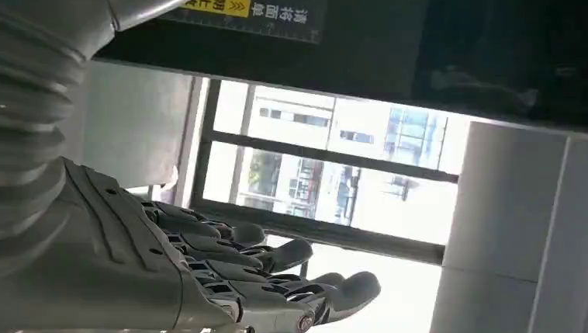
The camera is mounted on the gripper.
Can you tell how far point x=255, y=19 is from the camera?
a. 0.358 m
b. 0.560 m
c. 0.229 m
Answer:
a
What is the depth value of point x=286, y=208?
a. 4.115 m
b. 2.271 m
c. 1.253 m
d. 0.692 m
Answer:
b
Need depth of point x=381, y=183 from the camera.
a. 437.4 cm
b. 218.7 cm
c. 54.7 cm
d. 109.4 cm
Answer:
b
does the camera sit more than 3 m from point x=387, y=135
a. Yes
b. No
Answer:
b
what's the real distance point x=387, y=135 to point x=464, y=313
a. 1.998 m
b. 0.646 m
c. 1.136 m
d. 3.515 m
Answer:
c
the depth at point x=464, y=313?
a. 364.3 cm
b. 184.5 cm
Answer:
b
